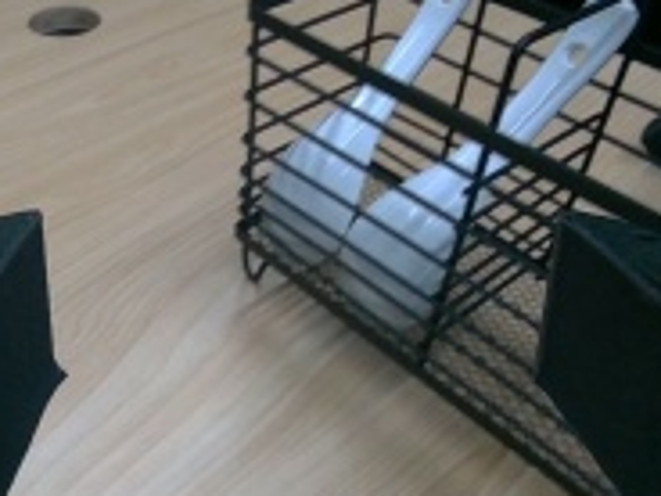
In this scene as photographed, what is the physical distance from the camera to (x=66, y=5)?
21.15 inches

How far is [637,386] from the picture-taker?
8.9cm

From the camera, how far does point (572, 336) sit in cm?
10.1

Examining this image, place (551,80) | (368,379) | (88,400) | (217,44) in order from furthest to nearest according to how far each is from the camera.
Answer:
(217,44)
(368,379)
(88,400)
(551,80)

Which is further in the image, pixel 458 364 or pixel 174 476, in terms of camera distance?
pixel 458 364

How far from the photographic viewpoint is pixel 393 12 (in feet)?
1.87

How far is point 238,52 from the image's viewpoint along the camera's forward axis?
1.654ft

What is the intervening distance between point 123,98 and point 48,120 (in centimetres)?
4.7

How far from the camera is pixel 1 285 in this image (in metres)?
0.08

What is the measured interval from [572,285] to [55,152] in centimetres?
35.4

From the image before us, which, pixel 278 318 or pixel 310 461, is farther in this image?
pixel 278 318

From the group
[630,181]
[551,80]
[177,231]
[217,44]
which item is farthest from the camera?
[217,44]

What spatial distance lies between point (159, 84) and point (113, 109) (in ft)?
0.13

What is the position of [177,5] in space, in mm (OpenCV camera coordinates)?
(-110, -173, 550)

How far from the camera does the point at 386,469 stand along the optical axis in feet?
0.91

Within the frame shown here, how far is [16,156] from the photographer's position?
397 millimetres

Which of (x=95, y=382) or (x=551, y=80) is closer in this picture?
(x=551, y=80)

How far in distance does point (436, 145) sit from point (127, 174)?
17.3cm

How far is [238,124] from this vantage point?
17.32 inches

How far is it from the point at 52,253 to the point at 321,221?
0.14m

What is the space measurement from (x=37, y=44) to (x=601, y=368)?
47.8 cm

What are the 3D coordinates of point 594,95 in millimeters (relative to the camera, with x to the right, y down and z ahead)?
(160, -94, 503)

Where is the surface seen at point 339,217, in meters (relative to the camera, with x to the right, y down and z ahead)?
(0.002, -0.011, 0.283)
